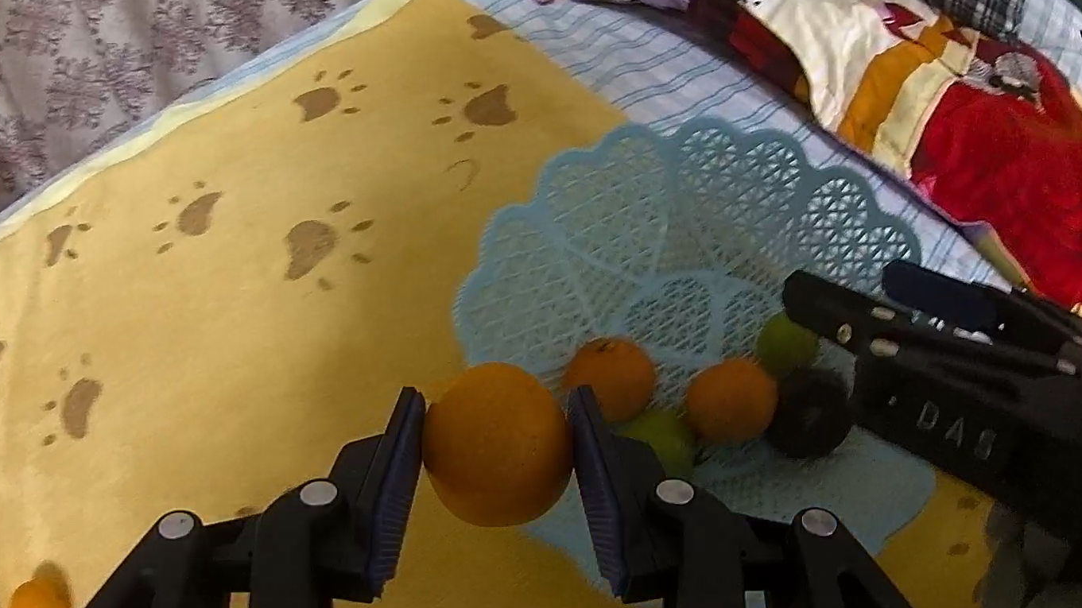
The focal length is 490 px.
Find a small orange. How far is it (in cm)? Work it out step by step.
Location: (614, 369)
Edge pixels: (578, 350), (648, 403)
Apparent span = √((648 − 578)² + (403 − 350)²) = 88 px
Real span ≈ 3.6 cm
Depth = focal length × real span ÷ apparent span = 490 × 3.6 ÷ 88 = 20.0 cm
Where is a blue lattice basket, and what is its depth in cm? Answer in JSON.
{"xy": [671, 243], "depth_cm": 24.0}
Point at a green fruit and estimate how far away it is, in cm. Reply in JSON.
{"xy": [662, 430], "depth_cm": 17.3}
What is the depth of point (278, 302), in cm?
25.4
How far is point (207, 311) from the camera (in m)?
0.26
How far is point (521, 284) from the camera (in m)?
0.21
